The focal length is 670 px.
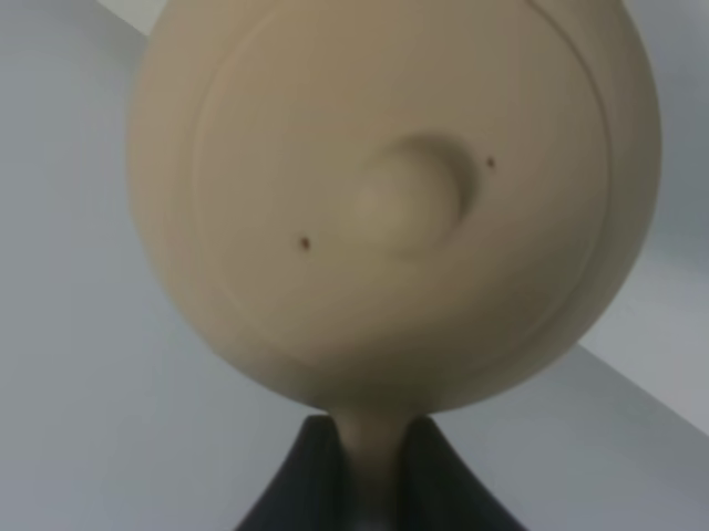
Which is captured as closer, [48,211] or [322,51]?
[322,51]

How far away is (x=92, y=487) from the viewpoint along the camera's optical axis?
0.365 m

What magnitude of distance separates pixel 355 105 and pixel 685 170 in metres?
0.164

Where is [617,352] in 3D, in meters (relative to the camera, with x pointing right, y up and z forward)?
(0.126, -0.040, 0.331)

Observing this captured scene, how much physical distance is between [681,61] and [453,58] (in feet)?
0.420

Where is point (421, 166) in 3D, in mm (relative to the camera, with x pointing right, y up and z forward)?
(8, 14, 93)

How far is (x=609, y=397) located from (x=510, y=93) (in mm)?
312

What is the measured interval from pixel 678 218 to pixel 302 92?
0.186 meters

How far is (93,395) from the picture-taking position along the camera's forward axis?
1.214 ft

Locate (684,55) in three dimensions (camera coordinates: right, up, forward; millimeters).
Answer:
(89, 59, 187)

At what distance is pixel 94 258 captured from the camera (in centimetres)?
37.8

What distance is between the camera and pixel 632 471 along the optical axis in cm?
36.4

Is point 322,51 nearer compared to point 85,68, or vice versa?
point 322,51

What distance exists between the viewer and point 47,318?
0.372 metres

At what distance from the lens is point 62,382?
36.9 cm

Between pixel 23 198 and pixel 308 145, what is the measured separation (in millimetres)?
337

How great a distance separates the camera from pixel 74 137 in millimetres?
386

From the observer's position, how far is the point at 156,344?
37.6 cm

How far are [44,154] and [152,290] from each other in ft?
0.322

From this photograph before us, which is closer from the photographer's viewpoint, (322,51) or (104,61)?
(322,51)

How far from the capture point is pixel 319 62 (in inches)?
3.61
